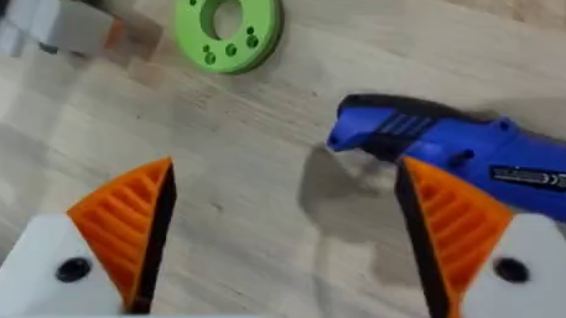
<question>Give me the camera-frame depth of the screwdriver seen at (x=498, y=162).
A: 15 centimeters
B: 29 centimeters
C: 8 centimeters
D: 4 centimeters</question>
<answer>B: 29 centimeters</answer>
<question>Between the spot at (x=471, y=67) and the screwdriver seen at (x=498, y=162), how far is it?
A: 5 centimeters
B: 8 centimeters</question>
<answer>B: 8 centimeters</answer>
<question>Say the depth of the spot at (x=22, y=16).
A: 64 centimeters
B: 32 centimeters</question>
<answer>B: 32 centimeters</answer>
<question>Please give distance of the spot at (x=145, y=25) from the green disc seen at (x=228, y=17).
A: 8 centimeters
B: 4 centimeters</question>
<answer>A: 8 centimeters</answer>
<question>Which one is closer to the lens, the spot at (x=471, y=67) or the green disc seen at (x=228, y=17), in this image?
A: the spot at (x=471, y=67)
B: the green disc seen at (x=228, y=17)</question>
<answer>A: the spot at (x=471, y=67)</answer>
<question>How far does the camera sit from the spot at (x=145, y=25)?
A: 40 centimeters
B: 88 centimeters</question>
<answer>A: 40 centimeters</answer>
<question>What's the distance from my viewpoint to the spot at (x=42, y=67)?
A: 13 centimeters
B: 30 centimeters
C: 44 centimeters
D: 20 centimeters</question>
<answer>C: 44 centimeters</answer>
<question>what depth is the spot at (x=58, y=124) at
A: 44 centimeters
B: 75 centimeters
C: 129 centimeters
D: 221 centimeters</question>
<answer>A: 44 centimeters</answer>
